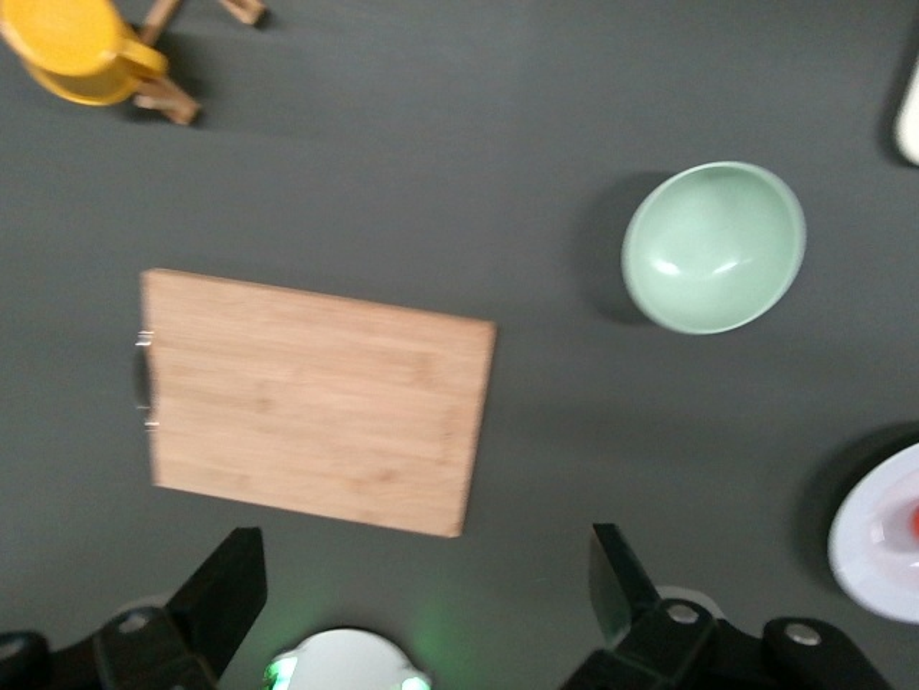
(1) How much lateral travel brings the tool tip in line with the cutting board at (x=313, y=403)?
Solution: 139 mm left
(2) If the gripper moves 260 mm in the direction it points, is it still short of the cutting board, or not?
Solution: Yes
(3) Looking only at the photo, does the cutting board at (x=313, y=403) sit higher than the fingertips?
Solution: Yes
